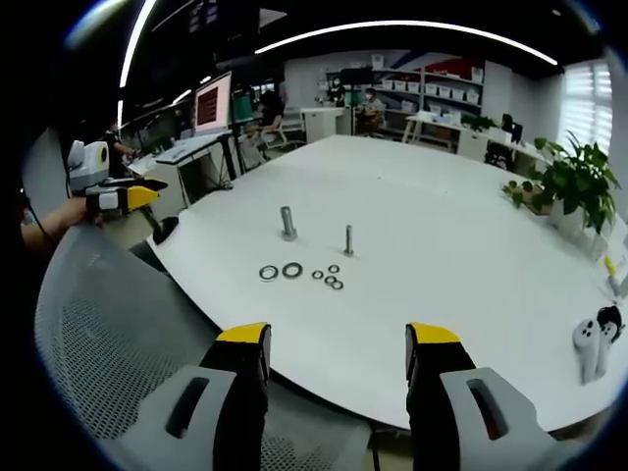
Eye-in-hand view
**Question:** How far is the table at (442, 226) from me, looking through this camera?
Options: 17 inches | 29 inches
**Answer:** 17 inches

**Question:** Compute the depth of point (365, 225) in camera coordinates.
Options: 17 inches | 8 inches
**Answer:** 17 inches

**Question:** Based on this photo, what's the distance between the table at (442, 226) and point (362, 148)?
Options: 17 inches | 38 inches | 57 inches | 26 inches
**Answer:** 26 inches

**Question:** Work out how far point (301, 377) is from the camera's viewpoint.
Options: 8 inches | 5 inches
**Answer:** 8 inches

